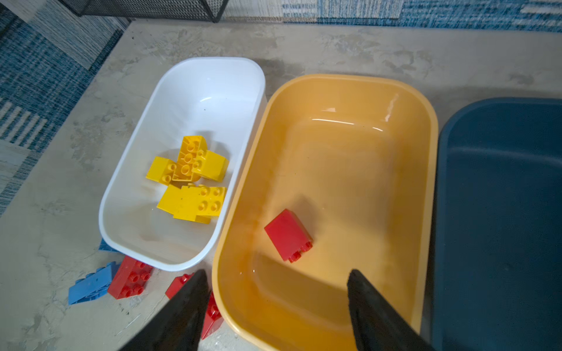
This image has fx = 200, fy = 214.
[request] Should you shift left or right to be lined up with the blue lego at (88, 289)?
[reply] left
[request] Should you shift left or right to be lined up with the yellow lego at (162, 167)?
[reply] left
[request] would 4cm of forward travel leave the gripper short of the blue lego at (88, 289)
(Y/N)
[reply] Y
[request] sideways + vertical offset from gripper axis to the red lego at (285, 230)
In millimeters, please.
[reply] right 7mm, then down 53mm
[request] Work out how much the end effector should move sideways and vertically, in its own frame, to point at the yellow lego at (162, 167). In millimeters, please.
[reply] left 159mm, then down 25mm
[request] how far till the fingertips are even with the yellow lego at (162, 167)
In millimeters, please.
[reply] 181mm
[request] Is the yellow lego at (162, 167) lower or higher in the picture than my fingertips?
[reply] higher
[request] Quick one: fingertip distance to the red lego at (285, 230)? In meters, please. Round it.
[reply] 0.11m
